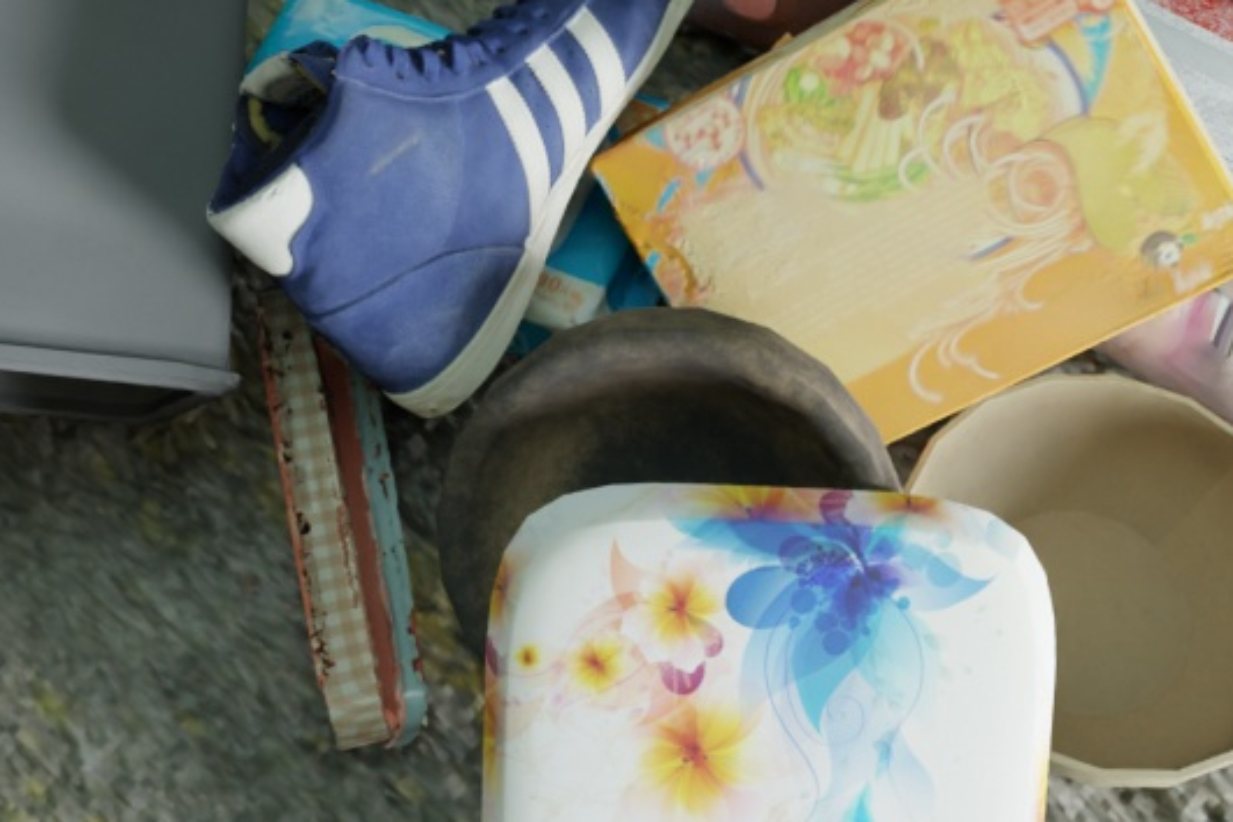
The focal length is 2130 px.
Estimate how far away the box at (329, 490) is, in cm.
80.3
